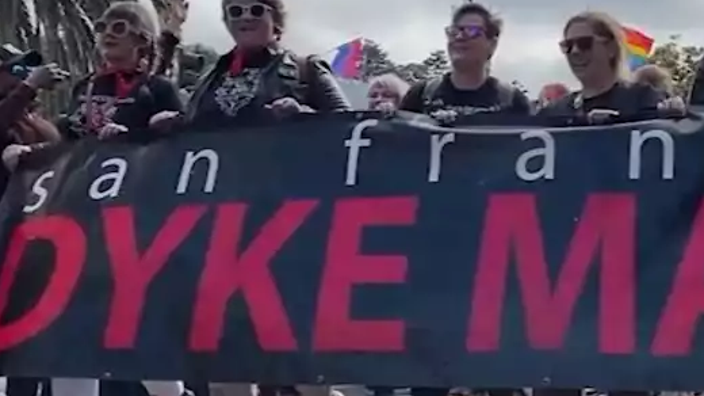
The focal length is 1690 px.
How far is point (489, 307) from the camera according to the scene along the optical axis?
5941 millimetres

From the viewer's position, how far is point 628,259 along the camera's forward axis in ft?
18.9

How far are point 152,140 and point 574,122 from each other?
5.93 ft

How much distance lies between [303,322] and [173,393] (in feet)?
2.97

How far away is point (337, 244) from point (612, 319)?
1.16m

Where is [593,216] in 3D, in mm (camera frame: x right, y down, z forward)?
(849, 65, 5907)

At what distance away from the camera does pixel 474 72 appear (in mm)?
7019

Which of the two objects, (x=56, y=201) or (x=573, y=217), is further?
(x=56, y=201)

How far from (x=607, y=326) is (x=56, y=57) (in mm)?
15719

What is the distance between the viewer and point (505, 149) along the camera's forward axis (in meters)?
6.19

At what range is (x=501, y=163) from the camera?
20.3ft

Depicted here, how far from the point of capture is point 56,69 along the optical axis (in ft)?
24.2

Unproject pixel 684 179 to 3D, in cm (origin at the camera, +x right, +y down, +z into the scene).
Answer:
(115, -6, 579)

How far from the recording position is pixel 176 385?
6817 mm

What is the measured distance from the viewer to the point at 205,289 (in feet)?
21.3

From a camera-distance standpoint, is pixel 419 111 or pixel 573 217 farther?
pixel 419 111

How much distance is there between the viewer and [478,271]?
6.02 meters

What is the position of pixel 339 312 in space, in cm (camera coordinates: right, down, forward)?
(-4, 42, 622)

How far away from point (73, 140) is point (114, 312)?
3.07ft

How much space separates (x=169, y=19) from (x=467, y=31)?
4.19 ft

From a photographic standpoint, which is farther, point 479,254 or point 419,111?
point 419,111
